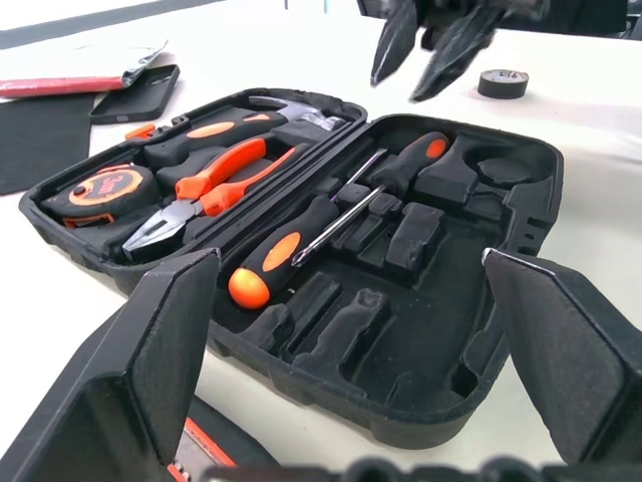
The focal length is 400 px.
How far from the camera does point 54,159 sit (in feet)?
1.19

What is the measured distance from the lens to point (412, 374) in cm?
16.1

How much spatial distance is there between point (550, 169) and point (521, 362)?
0.22m

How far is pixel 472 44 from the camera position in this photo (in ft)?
0.70

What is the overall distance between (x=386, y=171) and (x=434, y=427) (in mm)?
168

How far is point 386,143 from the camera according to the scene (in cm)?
32.1

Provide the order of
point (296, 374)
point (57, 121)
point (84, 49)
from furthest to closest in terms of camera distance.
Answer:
point (84, 49) > point (57, 121) > point (296, 374)

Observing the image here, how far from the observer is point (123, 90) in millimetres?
484

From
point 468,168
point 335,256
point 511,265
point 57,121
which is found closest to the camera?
point 511,265

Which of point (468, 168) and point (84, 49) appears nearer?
point (468, 168)

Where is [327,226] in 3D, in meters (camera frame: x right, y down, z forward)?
(0.003, -0.010, 0.230)

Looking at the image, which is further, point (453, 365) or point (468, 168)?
point (468, 168)

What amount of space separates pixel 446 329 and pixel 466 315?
0.046 ft

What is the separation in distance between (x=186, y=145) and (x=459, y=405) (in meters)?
0.26

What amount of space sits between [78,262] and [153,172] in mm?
91

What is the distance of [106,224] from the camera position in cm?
23.5

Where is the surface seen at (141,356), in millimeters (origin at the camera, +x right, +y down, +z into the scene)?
(-28, 18, 62)

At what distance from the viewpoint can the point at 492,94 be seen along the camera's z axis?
1.437ft

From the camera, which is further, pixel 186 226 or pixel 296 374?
pixel 186 226

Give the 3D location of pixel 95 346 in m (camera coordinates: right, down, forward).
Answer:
(-0.036, 0.016, 0.062)

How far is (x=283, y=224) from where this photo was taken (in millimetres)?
234

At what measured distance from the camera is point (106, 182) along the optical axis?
25.9 cm

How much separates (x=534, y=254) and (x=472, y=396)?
0.09 meters
